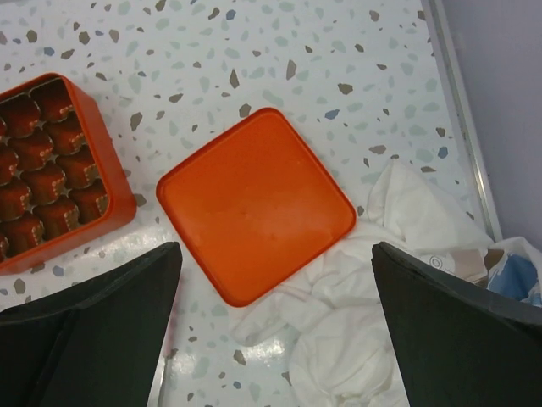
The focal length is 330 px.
1. 360 millimeters: is the lid at (255,207) wider than that? (yes/no)
No
2. Estimate, in the real 3D scene, the distance from the orange box at (53,97) to the lid at (255,207).
266 millimeters
